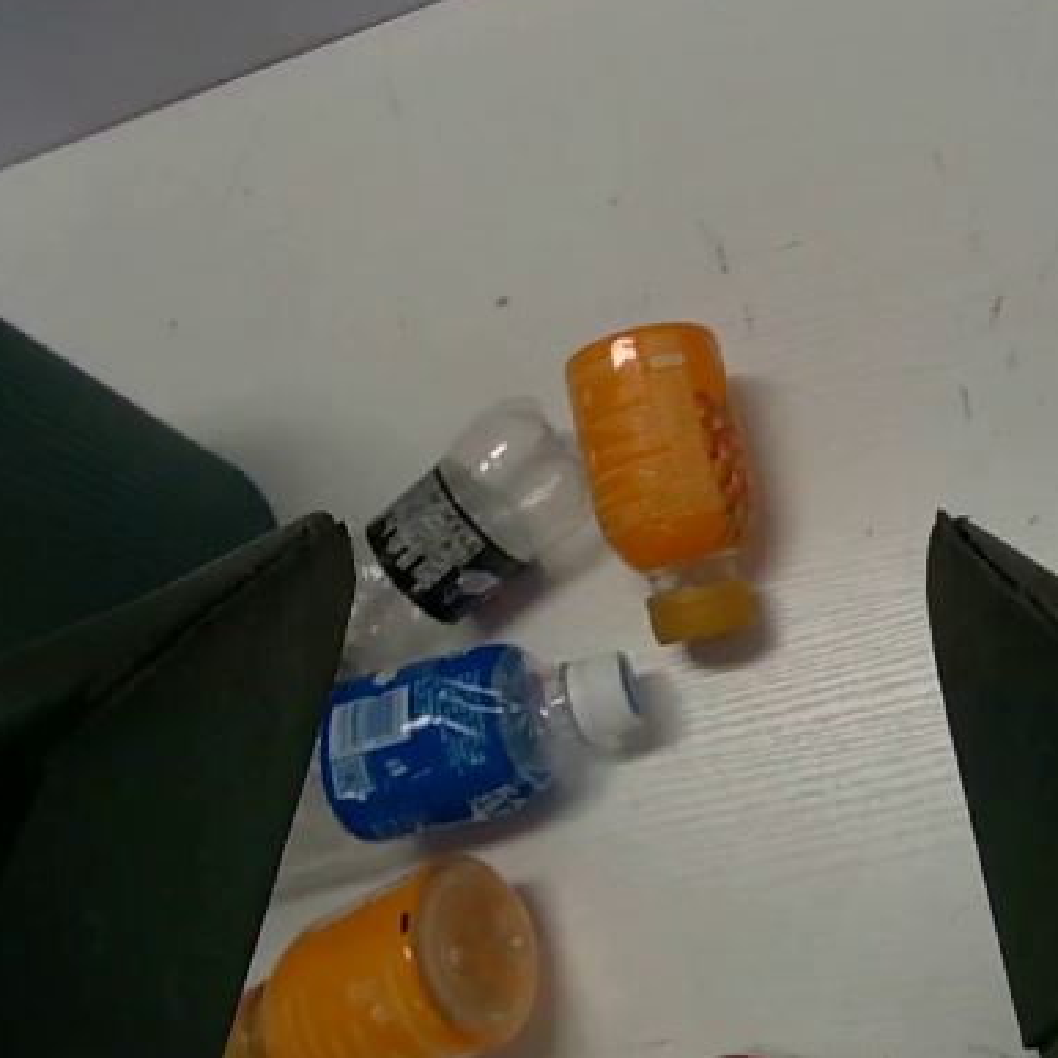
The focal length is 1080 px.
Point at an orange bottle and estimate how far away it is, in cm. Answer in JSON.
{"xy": [661, 439], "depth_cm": 39.7}
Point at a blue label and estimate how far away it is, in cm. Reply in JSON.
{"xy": [428, 746], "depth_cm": 38.4}
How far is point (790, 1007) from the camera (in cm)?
36.7
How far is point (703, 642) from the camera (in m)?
0.428
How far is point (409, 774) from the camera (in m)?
0.384
